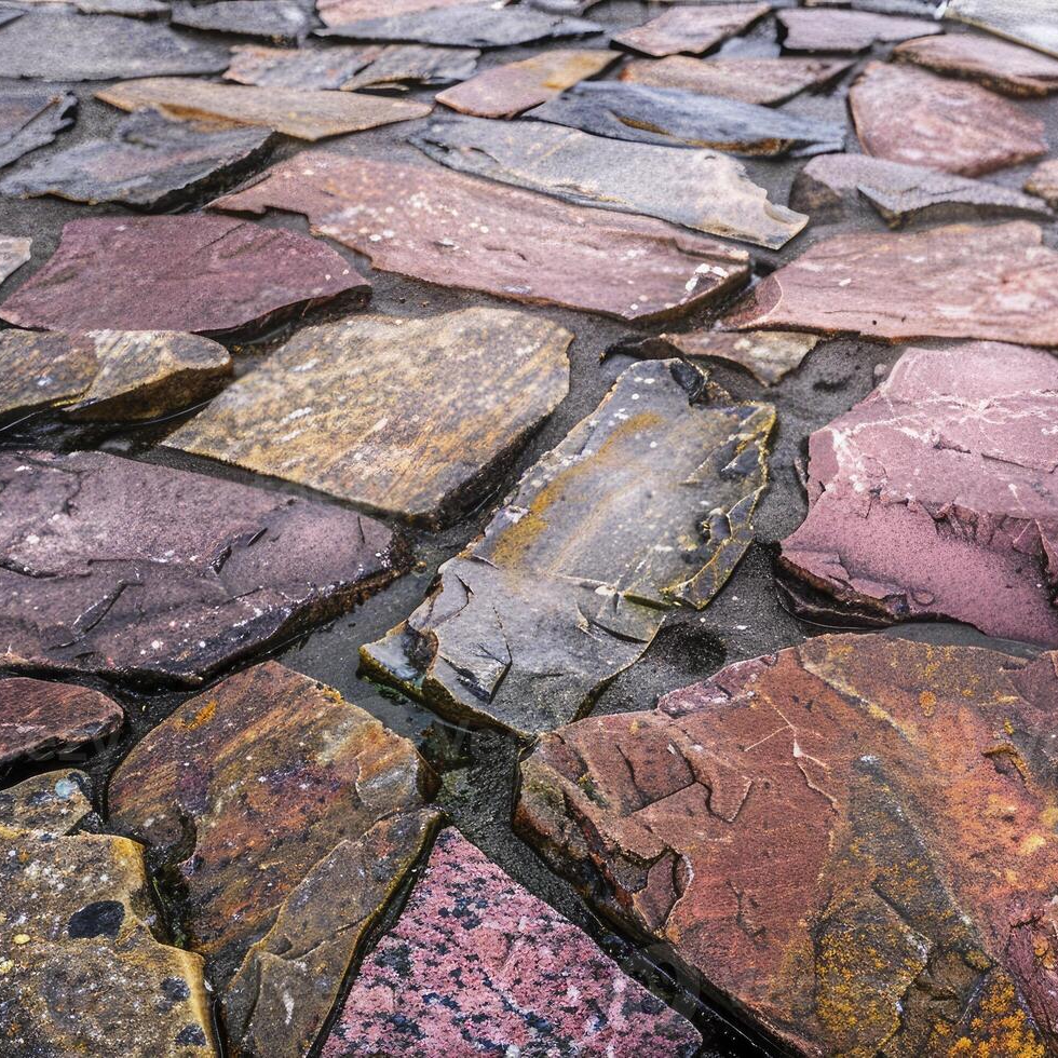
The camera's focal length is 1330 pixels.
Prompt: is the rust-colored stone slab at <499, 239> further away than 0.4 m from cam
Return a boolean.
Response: True

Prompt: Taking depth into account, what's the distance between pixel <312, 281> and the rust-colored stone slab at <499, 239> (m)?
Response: Close to 0.142 m.

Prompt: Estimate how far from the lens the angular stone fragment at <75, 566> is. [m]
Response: Roughly 0.674 m from the viewpoint.

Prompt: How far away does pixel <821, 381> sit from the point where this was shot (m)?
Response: Depth: 0.818 m.

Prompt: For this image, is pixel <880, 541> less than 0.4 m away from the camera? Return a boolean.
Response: False

